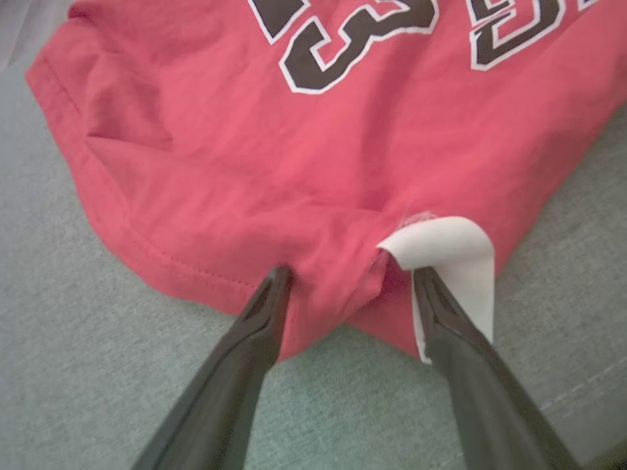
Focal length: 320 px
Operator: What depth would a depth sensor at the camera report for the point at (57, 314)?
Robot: roughly 0.154 meters
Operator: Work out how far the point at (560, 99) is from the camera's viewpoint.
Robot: roughly 0.096 meters
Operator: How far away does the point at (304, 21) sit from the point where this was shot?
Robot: roughly 0.170 meters
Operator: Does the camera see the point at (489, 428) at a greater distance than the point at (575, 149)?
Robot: no
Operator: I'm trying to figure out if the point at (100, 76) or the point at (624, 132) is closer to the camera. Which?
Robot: the point at (624, 132)
